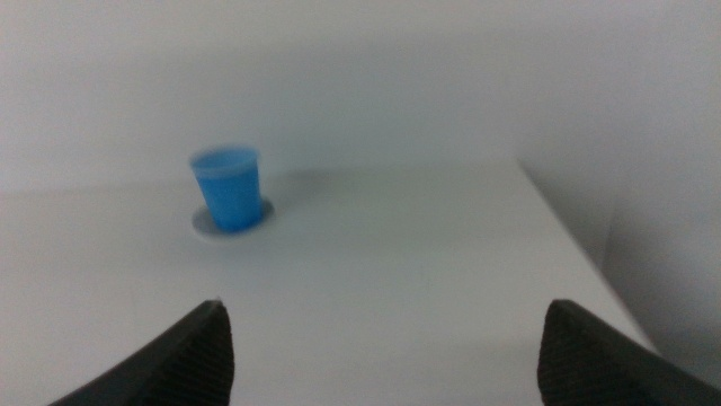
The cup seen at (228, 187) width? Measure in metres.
0.058 metres
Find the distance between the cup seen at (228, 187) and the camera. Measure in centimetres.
51.0 centimetres
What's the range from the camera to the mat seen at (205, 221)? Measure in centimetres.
57.3 centimetres
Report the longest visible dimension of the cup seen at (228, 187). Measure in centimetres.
9.3 centimetres
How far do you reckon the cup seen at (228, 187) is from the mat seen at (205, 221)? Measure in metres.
0.083 metres
